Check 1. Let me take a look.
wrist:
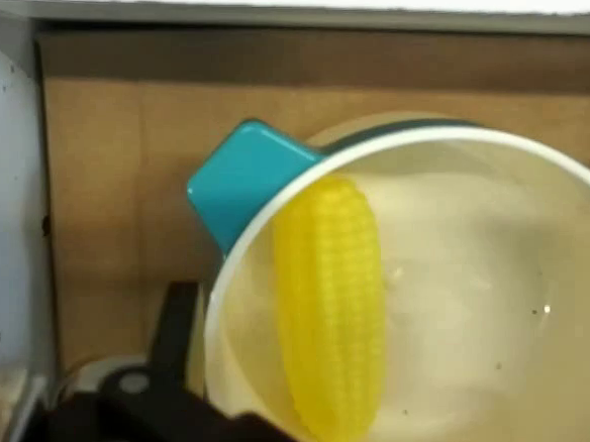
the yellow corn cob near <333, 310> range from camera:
0.23 metres.
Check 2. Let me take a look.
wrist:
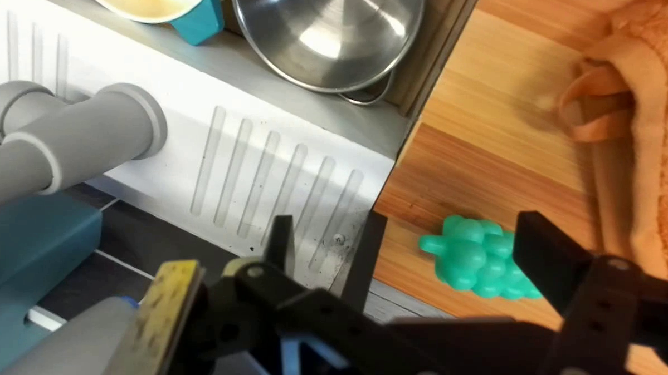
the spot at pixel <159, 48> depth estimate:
0.25 metres.
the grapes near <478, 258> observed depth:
0.21 metres.
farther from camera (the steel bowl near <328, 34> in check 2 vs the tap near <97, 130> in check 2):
The steel bowl.
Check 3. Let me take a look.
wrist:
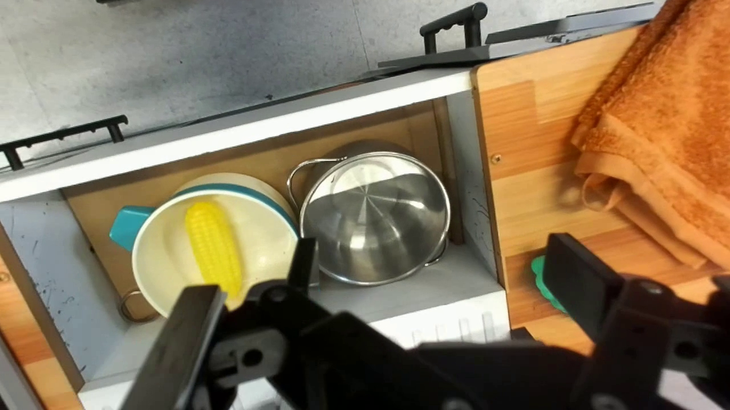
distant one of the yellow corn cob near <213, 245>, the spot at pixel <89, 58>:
The spot at pixel <89, 58>.
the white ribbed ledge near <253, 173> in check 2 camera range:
0.26 metres.
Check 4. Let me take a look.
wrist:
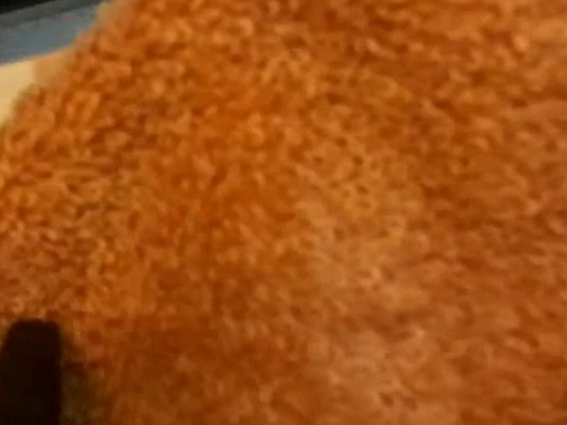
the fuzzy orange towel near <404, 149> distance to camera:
0.14 metres.
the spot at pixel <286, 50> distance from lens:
0.14 metres.
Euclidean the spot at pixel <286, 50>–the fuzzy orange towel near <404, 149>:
0.02 metres.
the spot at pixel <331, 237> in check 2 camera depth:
0.27 metres.
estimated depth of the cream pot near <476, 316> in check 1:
0.26 metres.
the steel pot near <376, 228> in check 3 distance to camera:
0.37 metres.
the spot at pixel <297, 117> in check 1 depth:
0.24 metres.
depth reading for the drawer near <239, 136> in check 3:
0.28 metres.
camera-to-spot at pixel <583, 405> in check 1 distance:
0.23 metres.
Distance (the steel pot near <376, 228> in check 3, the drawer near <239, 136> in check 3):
0.15 metres.
